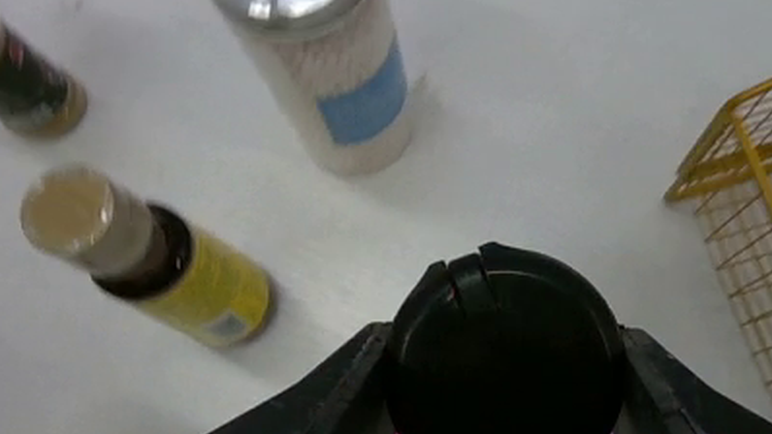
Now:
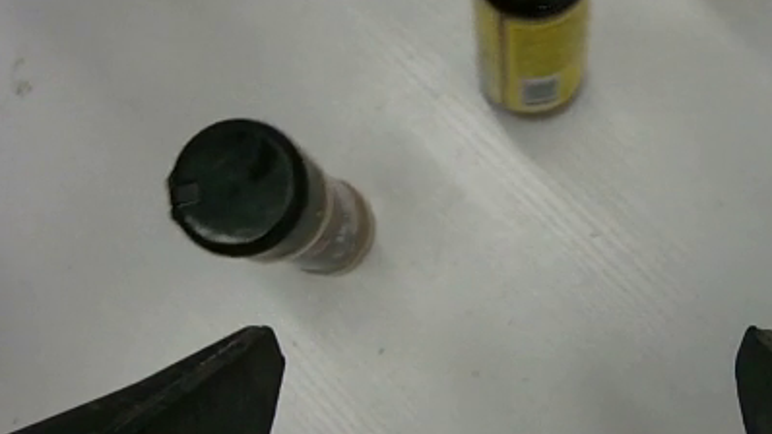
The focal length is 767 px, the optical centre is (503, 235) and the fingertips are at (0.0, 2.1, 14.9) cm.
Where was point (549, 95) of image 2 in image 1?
[238, 324]
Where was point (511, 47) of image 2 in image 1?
[163, 314]
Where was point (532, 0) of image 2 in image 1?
[154, 280]
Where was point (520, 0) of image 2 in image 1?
[146, 284]
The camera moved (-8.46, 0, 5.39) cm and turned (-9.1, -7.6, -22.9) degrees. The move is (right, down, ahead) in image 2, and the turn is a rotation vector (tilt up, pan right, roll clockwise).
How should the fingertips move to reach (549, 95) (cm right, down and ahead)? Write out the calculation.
Same point in image 1: (238, 324)
Lens distortion: small
Without the rotation = (238, 324) rotated by (9.1, 7.6, 22.9) degrees = (355, 117)
Parallax in x = 355 - 549 = -194 px
Pixels from centre = 355 - 503 = -148 px
Depth = (focal length · move right - pixels from centre · move ahead) / parallax = (767 · (-8.46) - (-148) · 5.39) / (-194) = (-6488.82 - (-797.72)) / (-194) = -5691.1 / (-194) = 29.3 cm
Right of the camera = (x - centre x) · depth / focal length = (549 - 503) · 29.3 / 767 = 1.8 cm
Down from the camera = (y - centre y) · depth / focal length = (95 - 235) · 29.3 / 767 = -5.3 cm
Offset = (right, down, depth) - fingertips = (1.8, -5.3, 29.3) - (0.0, 2.1, 14.9) = (1.8, -7.4, 14.4) cm
Between the fingers? no
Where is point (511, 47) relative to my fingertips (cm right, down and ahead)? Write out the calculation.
Same point in image 1: (163, 314)
Lens distortion: small
Without the rotation = (163, 314) rotated by (9.1, 7.6, 22.9) degrees = (294, 80)
Parallax in x = 294 - 511 = -217 px
Pixels from centre = 294 - 503 = -209 px
Depth = (focal length · move right - pixels from centre · move ahead) / parallax = (767 · (-8.46) - (-209) · 5.39) / (-217) = (-6488.82 - (-1126.51)) / (-217) = -5362.31 / (-217) = 24.7 cm
Right of the camera = (x - centre x) · depth / focal length = (511 - 503) · 24.7 / 767 = 0.3 cm
Down from the camera = (y - centre y) · depth / focal length = (47 - 235) · 24.7 / 767 = -6.1 cm
Offset = (right, down, depth) - fingertips = (0.3, -6.1, 24.7) - (0.0, 2.1, 14.9) = (0.3, -8.2, 9.8) cm
Between the fingers? no
